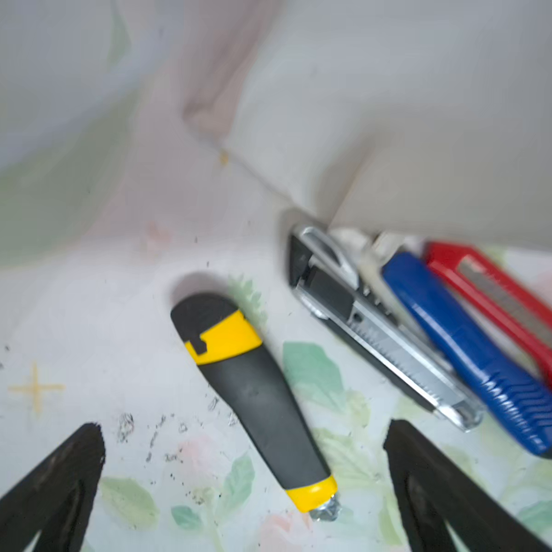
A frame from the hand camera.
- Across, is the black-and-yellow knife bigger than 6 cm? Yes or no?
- No
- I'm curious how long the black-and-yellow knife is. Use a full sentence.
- The physical length of the black-and-yellow knife comes to roughly 15.4 cm.
